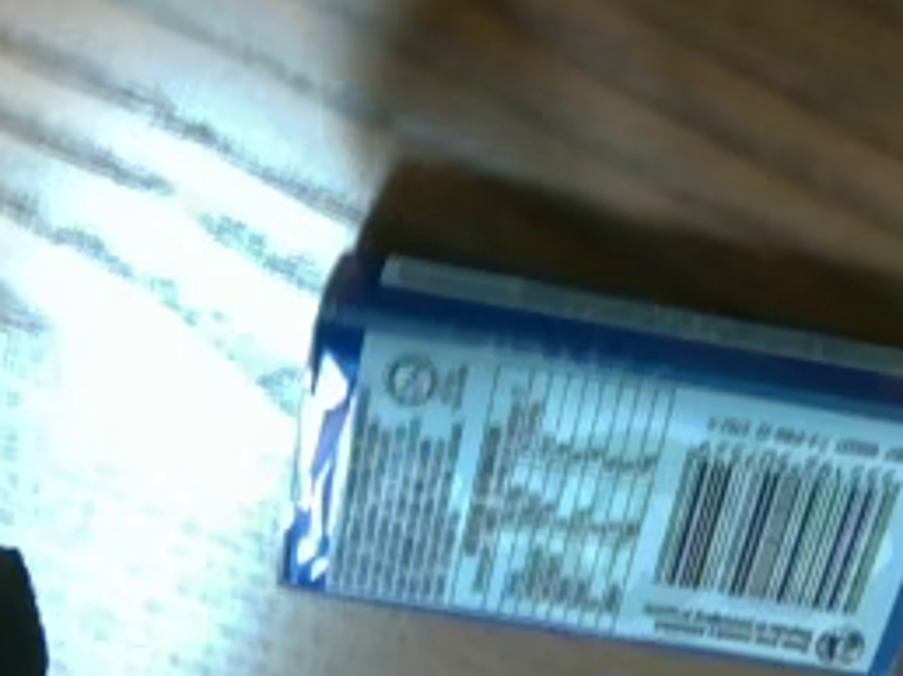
In terms of actual size, which is smaller: the barcode or the box at pixel (600, 467)?
barcode
which way does the box at pixel (600, 467) need to move to get to the barcode? left or right?
right
